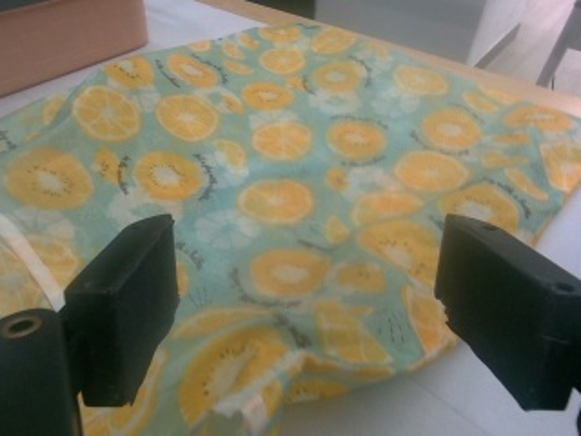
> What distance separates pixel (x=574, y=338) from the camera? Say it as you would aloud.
Seven centimetres
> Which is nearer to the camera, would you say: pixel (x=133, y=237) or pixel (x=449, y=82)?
Pixel (x=133, y=237)
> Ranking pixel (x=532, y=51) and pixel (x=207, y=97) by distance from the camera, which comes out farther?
Pixel (x=532, y=51)
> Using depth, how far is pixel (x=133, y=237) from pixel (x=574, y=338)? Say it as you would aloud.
Nine centimetres
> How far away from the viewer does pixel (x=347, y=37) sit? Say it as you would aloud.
Forty-two centimetres
